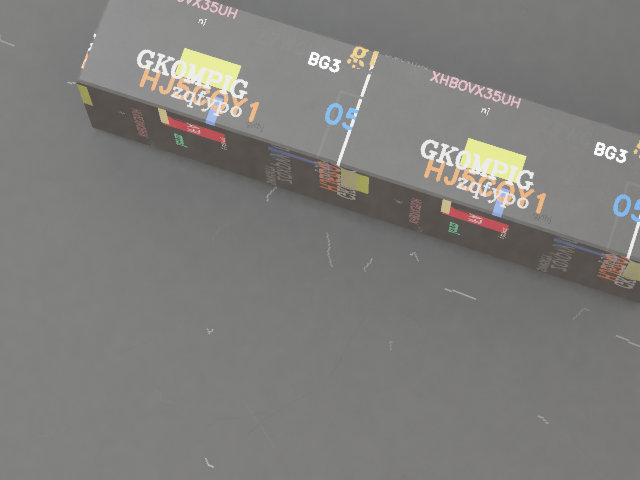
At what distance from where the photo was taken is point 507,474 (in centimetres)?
65.9

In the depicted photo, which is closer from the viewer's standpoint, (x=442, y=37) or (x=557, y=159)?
(x=557, y=159)

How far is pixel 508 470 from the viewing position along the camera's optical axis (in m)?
0.660

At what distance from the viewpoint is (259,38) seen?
646 mm

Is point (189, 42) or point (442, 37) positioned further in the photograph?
point (442, 37)

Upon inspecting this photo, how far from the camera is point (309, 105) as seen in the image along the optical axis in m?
0.641

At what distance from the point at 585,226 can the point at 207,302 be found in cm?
12.4

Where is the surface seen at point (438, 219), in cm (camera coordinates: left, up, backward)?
(-3.6, 0.6, -65.7)

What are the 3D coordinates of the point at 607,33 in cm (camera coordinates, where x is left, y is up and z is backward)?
(-9.4, 6.7, -69.6)

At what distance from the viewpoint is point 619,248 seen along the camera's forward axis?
629 mm

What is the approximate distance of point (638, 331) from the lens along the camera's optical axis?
2.200 ft

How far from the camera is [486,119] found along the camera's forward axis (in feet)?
2.098

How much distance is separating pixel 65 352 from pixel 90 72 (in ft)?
0.297

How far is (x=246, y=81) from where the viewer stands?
64.3 centimetres

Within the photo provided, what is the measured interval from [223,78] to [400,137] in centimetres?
5.6

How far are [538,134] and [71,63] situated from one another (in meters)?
0.159

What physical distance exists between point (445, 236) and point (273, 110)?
73 mm

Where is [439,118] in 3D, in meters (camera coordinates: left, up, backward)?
(-0.036, 0.036, -0.640)

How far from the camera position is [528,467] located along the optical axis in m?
0.660
